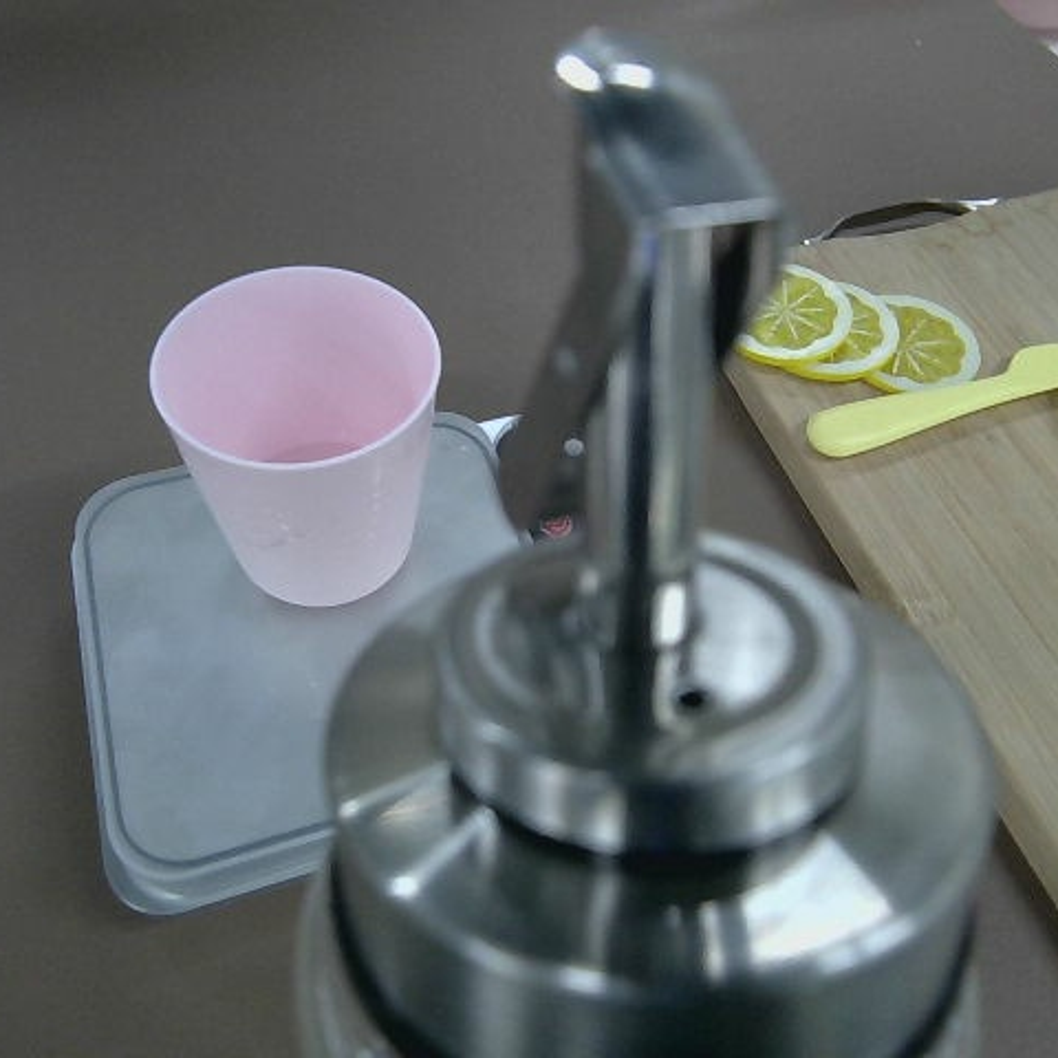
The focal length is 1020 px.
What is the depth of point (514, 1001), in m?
0.104
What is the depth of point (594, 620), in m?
0.116
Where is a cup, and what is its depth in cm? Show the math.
Position in the image: (292, 380)
Edges: (247, 275), (398, 570)
Size in the image = sqrt((398 - 247)^2 + (570 - 275)^2) = 331 px
Real size ≈ 9.8 cm
Depth = focal length * real size / size in the image = 1020 * 9.8 / 331 = 30.2 cm
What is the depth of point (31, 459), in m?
0.401
